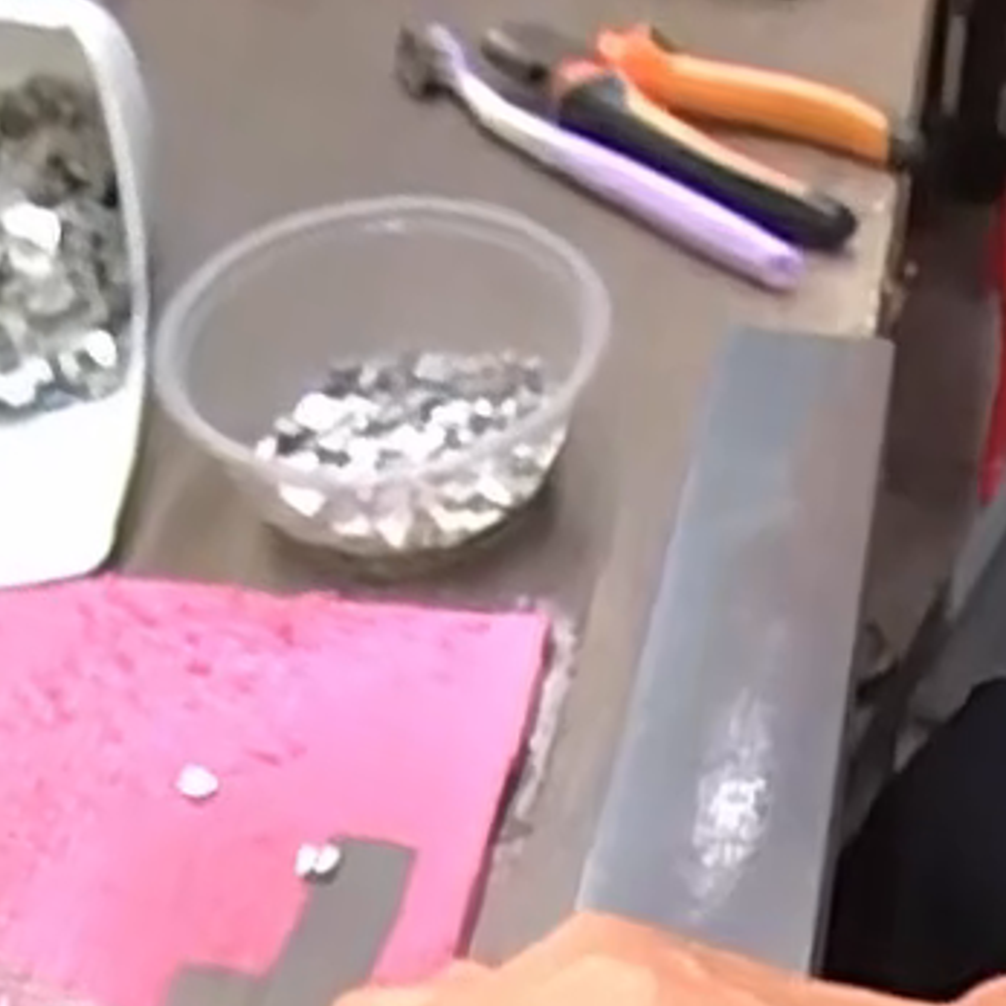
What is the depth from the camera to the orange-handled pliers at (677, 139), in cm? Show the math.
Edge pixels: (483, 33), (845, 248)
True size across the view ≈ 13.4 cm
Size in the image = √((845 − 483)² + (248 − 33)²) = 421 px
Focal length ≈ 1850 px
Depth = focal length × true size / size in the image = 1850 × 13.4 / 421 = 58.9 cm
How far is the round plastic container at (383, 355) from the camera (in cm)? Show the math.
Edge pixels: (153, 343), (608, 343)
True size across the view ≈ 11.5 cm
Size in the image = 608 − 153 = 455 px
Depth = focal length × true size / size in the image = 1850 × 11.5 / 455 = 46.8 cm
